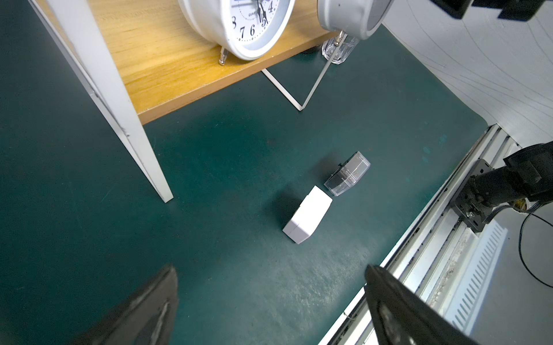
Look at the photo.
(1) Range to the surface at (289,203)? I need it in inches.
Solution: I'd say 12.0 in.
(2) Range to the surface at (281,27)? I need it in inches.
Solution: I'd say 6.5 in.
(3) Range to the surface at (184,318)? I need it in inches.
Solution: I'd say 8.5 in.
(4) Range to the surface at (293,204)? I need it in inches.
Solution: I'd say 12.1 in.
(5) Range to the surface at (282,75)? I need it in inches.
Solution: I'd say 16.2 in.
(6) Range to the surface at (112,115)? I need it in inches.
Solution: I'd say 4.5 in.
